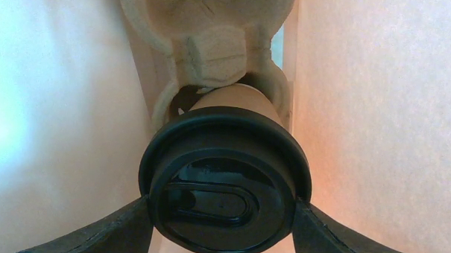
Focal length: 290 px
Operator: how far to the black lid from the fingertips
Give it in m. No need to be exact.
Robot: 0.02 m
